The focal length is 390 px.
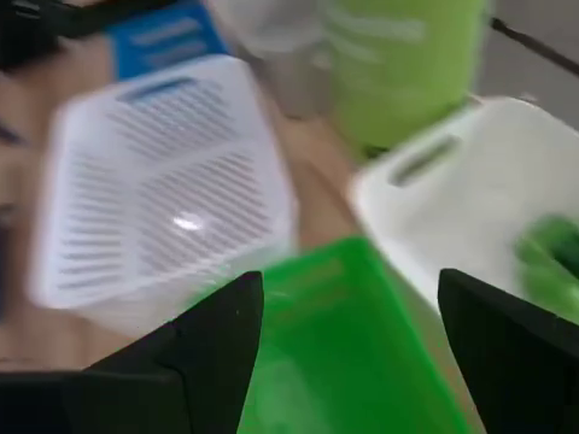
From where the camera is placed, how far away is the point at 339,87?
283 mm

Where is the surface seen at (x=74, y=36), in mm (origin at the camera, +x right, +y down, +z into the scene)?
(-302, -254, 573)

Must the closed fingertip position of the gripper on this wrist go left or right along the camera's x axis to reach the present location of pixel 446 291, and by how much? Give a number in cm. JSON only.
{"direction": "right", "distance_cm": 2.1}

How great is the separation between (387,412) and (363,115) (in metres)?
0.195

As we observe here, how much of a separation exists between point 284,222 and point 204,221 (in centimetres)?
13.7

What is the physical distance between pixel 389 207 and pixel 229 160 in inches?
6.78

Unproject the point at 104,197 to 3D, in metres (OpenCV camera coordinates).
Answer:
(-0.147, -0.016, 0.325)

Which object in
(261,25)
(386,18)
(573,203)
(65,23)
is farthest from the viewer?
(65,23)

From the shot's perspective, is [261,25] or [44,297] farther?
[261,25]

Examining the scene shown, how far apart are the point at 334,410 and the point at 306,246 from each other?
0.119m

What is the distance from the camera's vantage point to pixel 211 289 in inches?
9.25

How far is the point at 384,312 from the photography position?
0.241 m

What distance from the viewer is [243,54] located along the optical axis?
394mm

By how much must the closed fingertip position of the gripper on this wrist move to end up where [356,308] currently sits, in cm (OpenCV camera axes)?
(2.6, 4.3, 15.2)

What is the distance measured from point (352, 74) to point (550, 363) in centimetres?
23.2

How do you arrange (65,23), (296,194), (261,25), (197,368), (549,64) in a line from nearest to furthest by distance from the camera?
(197,368)
(296,194)
(261,25)
(65,23)
(549,64)

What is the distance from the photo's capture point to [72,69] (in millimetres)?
536

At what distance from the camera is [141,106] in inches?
13.35

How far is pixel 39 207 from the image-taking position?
15.28 inches

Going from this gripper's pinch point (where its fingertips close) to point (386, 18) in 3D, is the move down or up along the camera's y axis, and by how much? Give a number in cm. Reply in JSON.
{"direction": "up", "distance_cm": 13.0}

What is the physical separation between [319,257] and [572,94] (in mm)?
1624

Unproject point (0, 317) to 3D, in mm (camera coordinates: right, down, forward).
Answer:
(-222, 78, 319)

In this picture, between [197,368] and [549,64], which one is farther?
[549,64]

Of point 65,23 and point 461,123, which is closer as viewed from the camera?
point 461,123

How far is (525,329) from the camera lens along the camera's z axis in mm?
66

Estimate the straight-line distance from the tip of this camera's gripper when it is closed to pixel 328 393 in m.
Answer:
0.151

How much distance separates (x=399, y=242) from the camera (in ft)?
0.929
